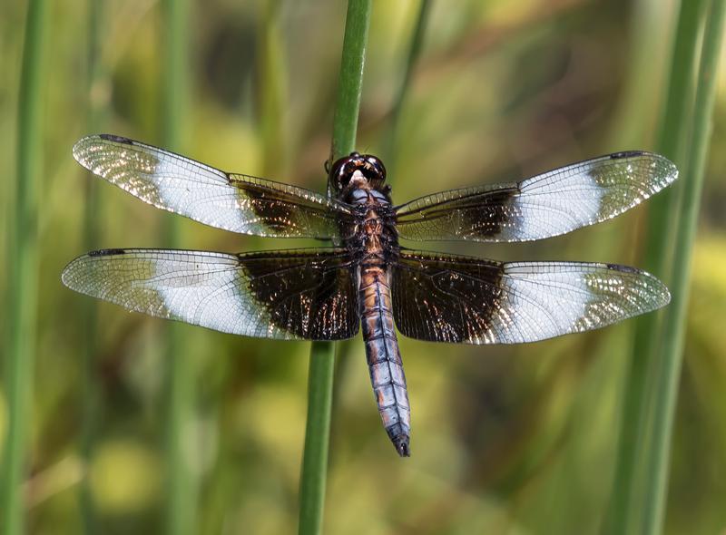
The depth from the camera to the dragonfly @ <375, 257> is 164mm.
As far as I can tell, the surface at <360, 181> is 165mm from the camera.
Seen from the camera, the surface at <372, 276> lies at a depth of 163mm.
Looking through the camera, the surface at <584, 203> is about 164mm away.
